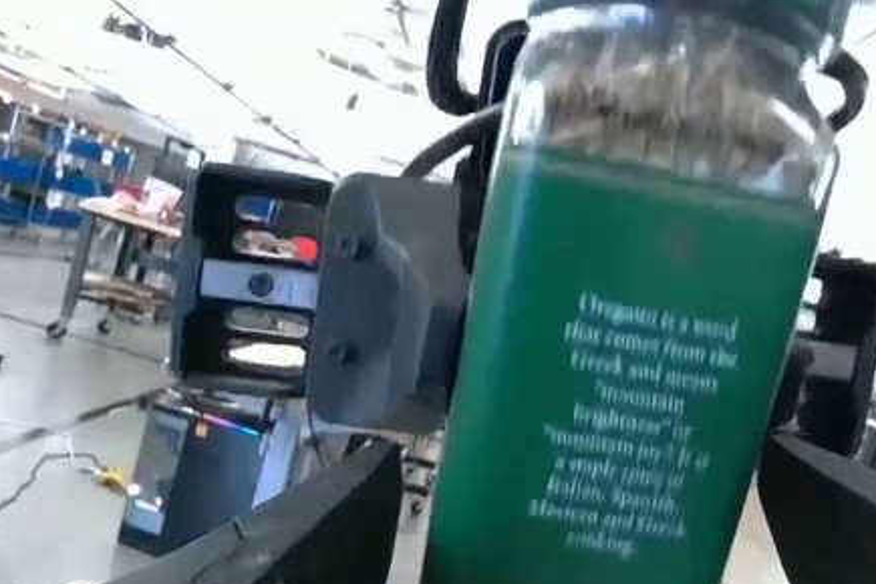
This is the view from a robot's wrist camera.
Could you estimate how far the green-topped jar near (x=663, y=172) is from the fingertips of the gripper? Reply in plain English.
The distance from the fingertips to the green-topped jar near (x=663, y=172) is 5.0cm.
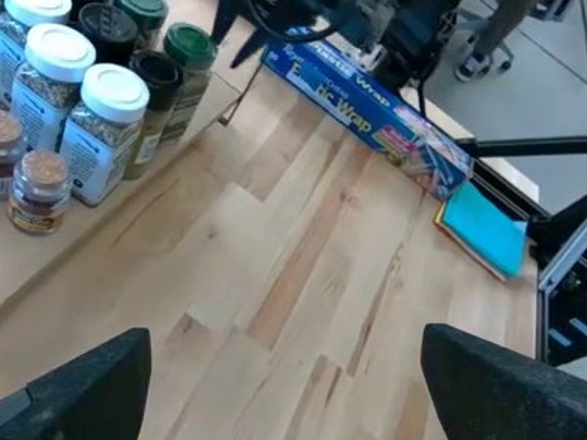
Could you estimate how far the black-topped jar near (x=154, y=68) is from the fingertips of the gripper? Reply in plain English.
The distance from the fingertips to the black-topped jar near (x=154, y=68) is 31.1cm.
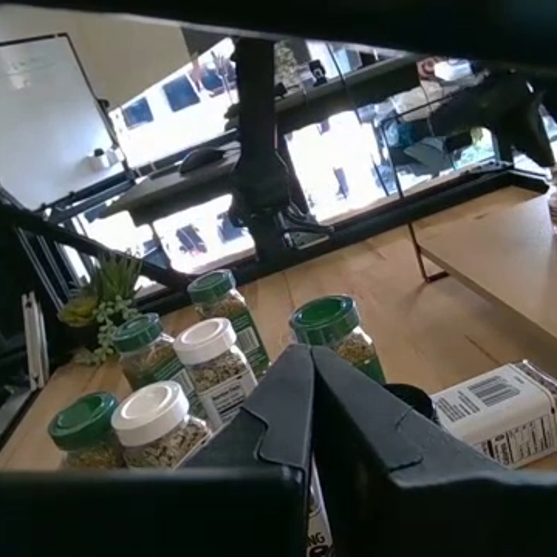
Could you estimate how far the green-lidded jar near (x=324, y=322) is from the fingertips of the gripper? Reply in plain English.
The distance from the fingertips to the green-lidded jar near (x=324, y=322) is 20.0cm.
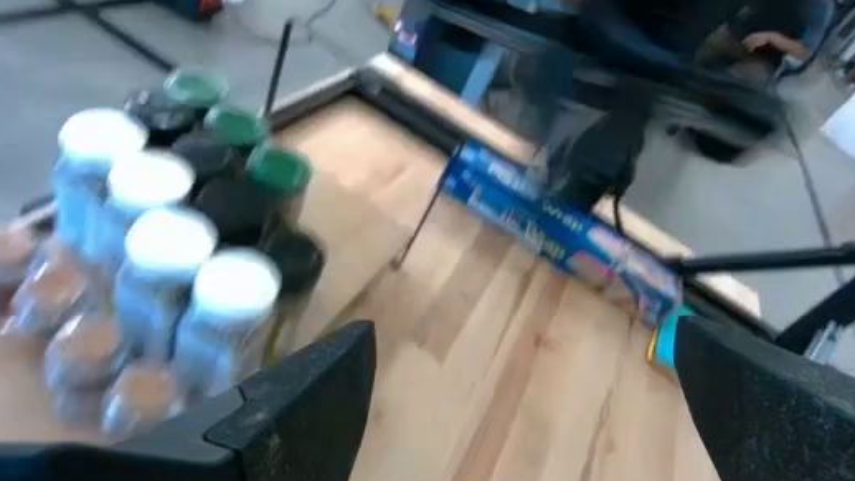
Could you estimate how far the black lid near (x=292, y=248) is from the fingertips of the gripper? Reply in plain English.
The distance from the fingertips to the black lid near (x=292, y=248) is 27.0cm.
